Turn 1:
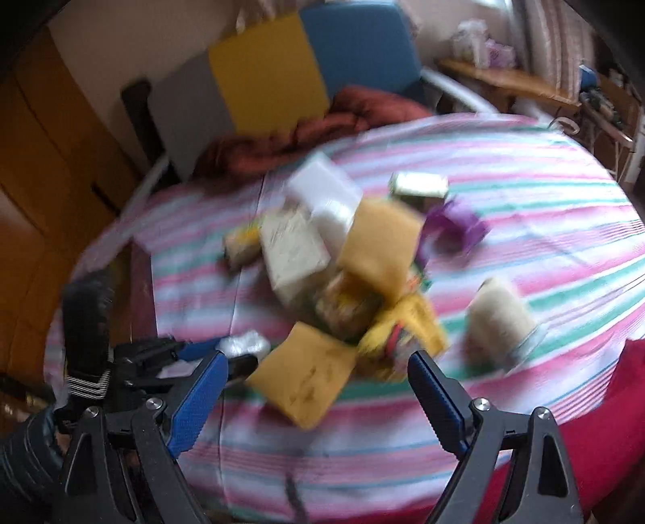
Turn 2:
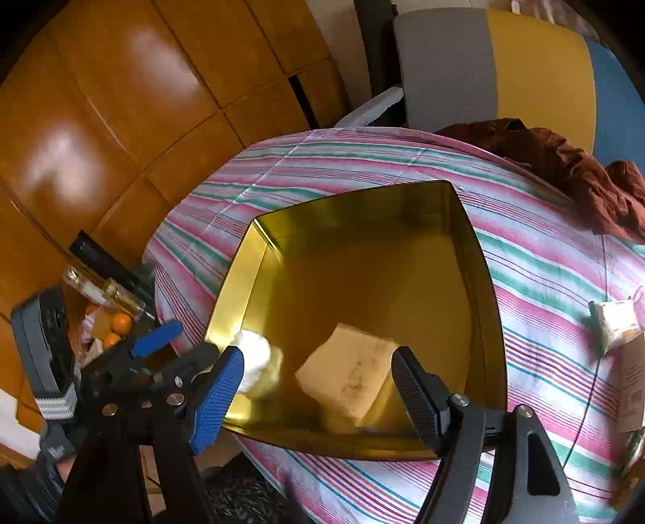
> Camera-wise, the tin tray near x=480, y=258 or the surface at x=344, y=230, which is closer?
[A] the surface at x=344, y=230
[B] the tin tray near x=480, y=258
[B]
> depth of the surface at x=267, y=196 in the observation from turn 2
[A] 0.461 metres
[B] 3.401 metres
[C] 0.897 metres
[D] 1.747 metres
[A]
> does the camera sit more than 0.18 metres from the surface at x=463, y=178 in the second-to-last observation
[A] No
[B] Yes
[B]
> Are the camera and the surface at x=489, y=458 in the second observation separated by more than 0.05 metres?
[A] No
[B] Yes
[B]
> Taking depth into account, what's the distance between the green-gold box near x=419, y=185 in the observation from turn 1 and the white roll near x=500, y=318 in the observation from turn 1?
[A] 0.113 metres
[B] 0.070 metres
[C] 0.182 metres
[C]
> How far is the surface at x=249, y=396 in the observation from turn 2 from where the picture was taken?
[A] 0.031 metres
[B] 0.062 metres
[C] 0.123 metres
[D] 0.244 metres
[D]
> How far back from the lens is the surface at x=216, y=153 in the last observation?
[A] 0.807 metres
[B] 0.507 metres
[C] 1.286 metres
[A]
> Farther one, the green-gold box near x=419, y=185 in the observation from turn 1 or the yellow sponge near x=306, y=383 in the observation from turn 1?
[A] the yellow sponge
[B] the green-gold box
[B]
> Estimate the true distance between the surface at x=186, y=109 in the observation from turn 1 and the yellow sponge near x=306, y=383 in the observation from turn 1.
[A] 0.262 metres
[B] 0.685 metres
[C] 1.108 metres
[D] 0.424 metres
[C]
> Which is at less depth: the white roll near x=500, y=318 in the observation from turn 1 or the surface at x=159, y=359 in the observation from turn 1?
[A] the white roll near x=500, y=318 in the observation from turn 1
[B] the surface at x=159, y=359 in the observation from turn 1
[A]
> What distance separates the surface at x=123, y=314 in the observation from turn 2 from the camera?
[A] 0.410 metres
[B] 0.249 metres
[A]
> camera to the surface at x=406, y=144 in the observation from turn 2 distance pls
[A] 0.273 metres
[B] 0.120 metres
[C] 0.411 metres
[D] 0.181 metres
[C]
